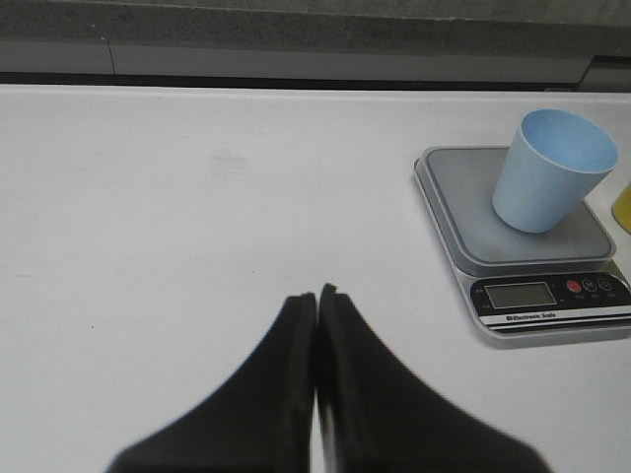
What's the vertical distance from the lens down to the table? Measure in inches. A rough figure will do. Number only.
13
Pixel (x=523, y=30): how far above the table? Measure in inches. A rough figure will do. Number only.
3
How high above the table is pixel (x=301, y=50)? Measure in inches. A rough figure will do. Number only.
2
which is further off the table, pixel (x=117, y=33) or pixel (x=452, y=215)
pixel (x=117, y=33)
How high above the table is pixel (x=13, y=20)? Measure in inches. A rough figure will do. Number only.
3
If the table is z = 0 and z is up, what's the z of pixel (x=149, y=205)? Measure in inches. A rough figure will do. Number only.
0
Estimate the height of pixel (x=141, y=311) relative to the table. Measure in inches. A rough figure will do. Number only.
0
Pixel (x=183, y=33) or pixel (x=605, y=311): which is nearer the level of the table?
pixel (x=605, y=311)
